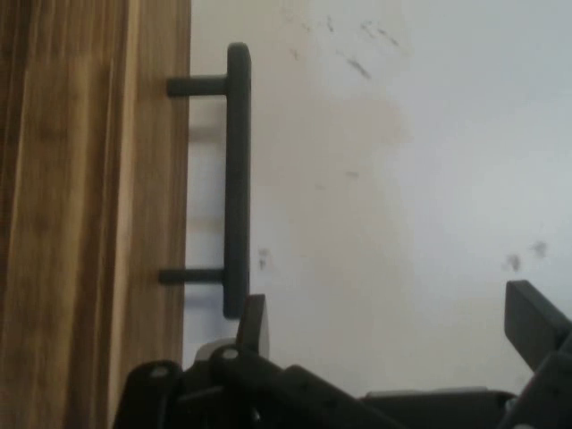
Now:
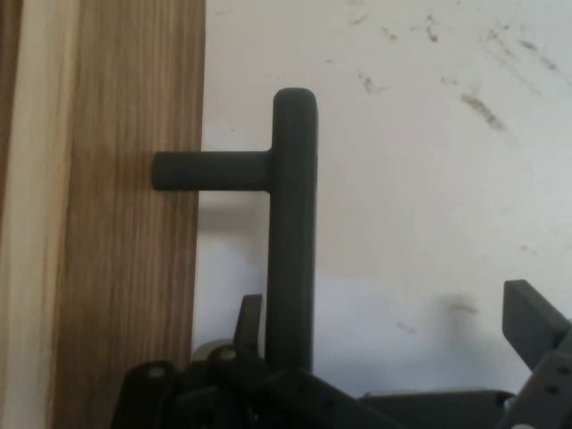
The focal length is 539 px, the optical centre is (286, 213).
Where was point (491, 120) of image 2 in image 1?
[363, 73]
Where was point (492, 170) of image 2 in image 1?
[364, 99]
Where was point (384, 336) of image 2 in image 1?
[307, 192]
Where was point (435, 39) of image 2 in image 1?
[332, 30]
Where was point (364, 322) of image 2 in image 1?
[295, 185]
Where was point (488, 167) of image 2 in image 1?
[362, 98]
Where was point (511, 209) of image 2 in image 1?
[374, 120]
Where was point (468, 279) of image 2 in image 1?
[352, 158]
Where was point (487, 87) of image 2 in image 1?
[360, 55]
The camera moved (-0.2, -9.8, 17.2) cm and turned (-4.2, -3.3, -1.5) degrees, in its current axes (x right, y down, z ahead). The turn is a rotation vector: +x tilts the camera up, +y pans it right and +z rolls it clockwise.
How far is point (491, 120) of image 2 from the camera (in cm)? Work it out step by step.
Match in image 1: (363, 73)
Lens distortion: small
Without the rotation = (363, 73) rotated by (4.2, 3.3, 1.5) degrees = (401, 31)
Shift in x = 401 - 491 = -90 px
Pixels from centre = 401 - 286 = 115 px
Depth = (focal length * move right - pixels from centre * move ahead) / shift = (539 * (-0.2) - 115 * 17.2) / (-90) = (-107.8 - 1978) / (-90) = -2085.8 / (-90) = 23.2 cm
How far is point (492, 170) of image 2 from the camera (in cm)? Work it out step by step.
Match in image 1: (364, 99)
Lens distortion: small
Without the rotation = (364, 99) rotated by (4.2, 3.3, 1.5) degrees = (401, 58)
Shift in y = 58 - 170 = -112 px
Pixels from centre = 58 - 213 = -155 px
Depth = (focal length * move down - pixels from centre * move ahead) / shift = (539 * (-9.8) - (-155) * 17.2) / (-112) = (-5282.2 - (-2666)) / (-112) = -2616.2 / (-112) = 23.4 cm
